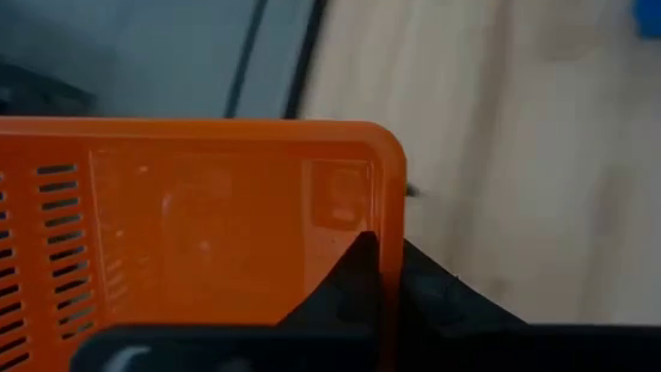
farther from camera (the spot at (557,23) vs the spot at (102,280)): the spot at (557,23)
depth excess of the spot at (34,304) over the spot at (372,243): 3.0 inches
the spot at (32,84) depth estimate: 89.2 inches
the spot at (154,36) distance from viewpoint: 88.8 inches
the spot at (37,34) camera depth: 117.1 inches
